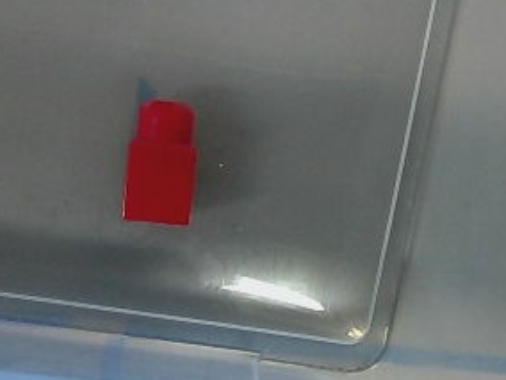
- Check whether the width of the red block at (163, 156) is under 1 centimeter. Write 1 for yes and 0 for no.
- 0
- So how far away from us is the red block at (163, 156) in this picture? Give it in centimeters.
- Somewhere near 38.2 centimeters.
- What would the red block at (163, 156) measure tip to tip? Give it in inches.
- 2.3 inches, roughly.
